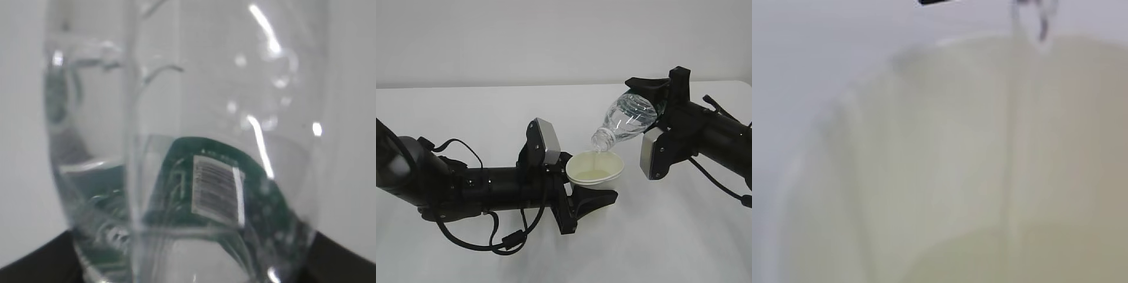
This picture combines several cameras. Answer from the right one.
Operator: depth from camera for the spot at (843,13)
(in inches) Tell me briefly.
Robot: Approximately 17.7 in.
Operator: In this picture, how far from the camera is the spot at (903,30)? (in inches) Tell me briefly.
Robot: 17.0 in from the camera.
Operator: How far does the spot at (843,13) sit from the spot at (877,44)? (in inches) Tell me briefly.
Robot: Straight line: 2.1 in.
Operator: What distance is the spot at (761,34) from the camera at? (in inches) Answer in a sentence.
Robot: It's 16.6 in away.
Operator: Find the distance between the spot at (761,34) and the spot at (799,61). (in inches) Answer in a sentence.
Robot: They're about 1.8 in apart.
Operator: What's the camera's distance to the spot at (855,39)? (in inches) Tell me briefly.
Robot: 16.4 in from the camera.
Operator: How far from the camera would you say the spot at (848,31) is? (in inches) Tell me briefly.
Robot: About 16.8 in.
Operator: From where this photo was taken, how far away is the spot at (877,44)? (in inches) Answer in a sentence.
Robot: I'd say 16.2 in.
